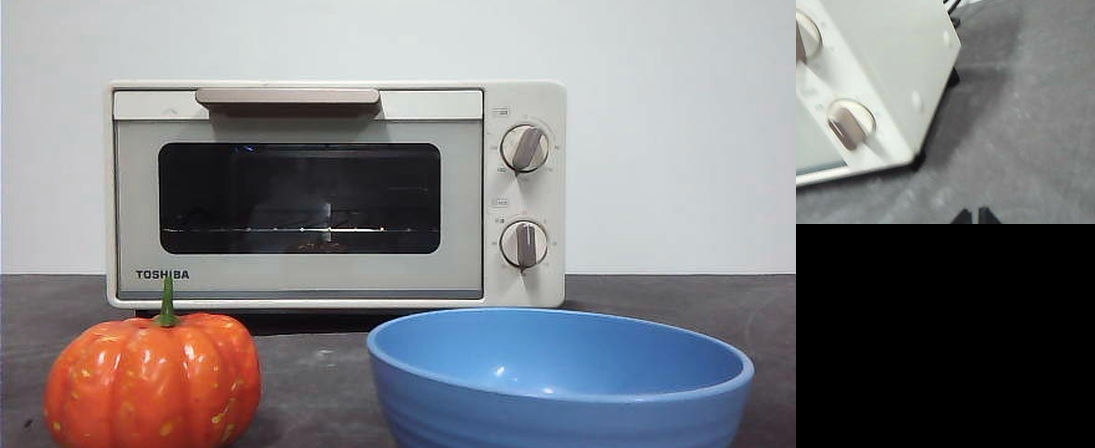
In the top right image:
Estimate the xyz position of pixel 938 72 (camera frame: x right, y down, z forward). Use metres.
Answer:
(-0.007, -0.040, 0.422)

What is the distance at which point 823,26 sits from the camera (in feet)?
0.940

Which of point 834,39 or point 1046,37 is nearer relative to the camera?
point 834,39

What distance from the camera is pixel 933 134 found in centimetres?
41.5

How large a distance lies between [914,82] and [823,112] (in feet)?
0.266

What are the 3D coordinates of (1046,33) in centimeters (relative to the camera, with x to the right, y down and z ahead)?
(12.3, -9.6, 50.6)

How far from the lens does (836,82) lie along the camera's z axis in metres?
0.313

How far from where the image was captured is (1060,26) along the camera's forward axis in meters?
0.510

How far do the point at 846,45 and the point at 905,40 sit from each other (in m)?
0.086

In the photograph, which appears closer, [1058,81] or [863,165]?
[863,165]

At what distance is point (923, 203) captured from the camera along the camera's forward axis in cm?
33.3

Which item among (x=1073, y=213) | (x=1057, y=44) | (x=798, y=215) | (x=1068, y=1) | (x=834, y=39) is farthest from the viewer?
(x=1068, y=1)

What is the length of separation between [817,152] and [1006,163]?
0.165 metres

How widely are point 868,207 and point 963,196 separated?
88 millimetres

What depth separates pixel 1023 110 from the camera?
1.271ft

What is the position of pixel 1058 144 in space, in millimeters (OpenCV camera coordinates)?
(90, 25, 327)

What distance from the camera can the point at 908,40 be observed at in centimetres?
37.6

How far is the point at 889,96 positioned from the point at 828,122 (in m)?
0.051

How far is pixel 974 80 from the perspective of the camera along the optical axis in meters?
0.475

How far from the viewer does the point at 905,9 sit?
1.256ft

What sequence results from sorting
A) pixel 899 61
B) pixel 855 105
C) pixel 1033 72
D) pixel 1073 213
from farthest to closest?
pixel 1033 72 > pixel 899 61 > pixel 855 105 > pixel 1073 213

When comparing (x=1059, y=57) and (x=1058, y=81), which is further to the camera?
(x=1059, y=57)

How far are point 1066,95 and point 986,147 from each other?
0.296 ft
